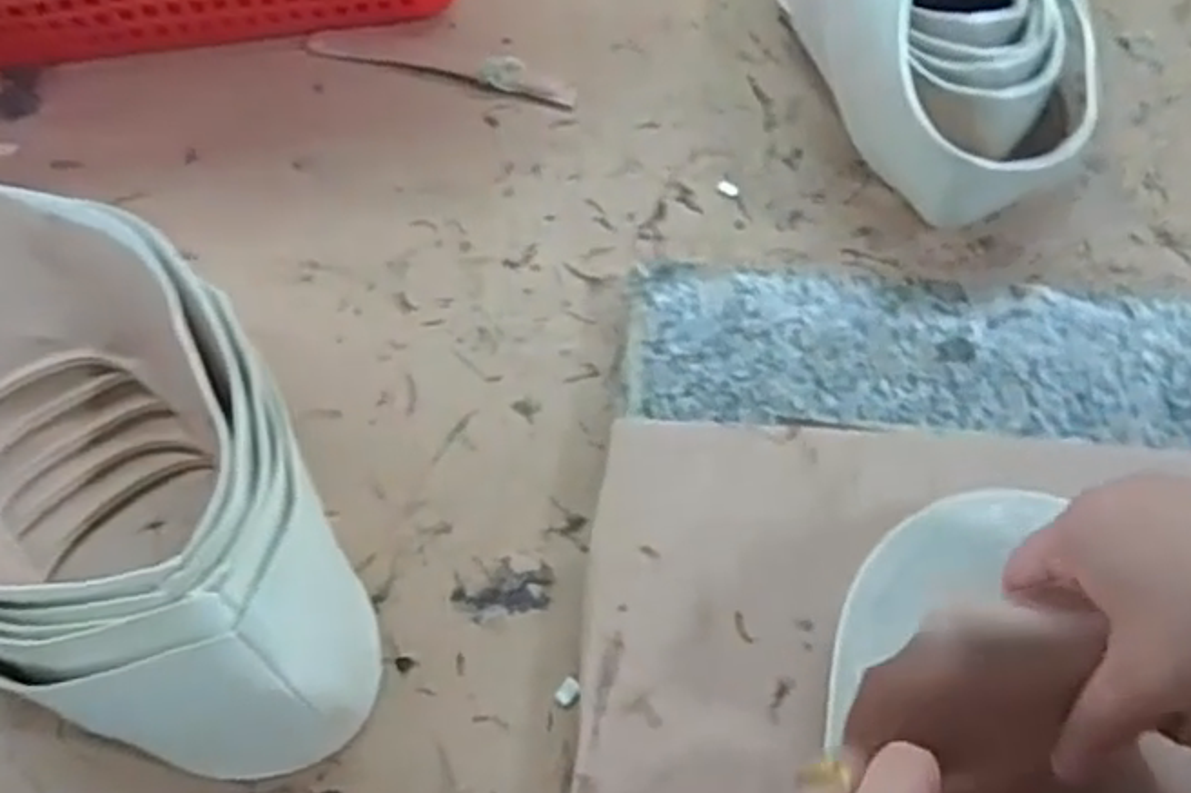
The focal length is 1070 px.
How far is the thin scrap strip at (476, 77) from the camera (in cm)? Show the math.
Edges: (308, 42), (576, 103)
Physical size ≈ 14.7 cm
Apparent size = √((576 - 308)² + (103 - 42)²) = 275 px
Depth = focal length · physical size / apparent size = 1070 · 14.7 / 275 = 57.2 cm
